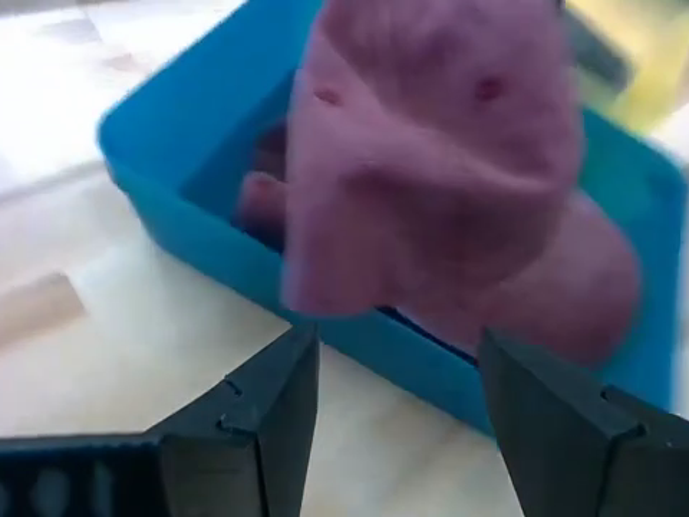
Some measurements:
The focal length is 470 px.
1. how far away is the maroon cap seen at (x=445, y=173) from the camera in this shot
About 14.7 cm.
2. how far away is point (x=656, y=266) from the camera in this shot
About 22.8 cm.
3. how far away is point (x=197, y=220) from the camera in this shot
About 17.8 cm.
4. how far away is point (x=475, y=404) from the camera in this shot
About 20.0 cm.
5. how far away is point (x=605, y=339) from the camera in this shot
About 20.3 cm.
6. how far away is point (x=137, y=38) from the camera in this shot
About 28.7 cm.
7. Report the depth value at point (x=662, y=361).
About 19.2 cm.
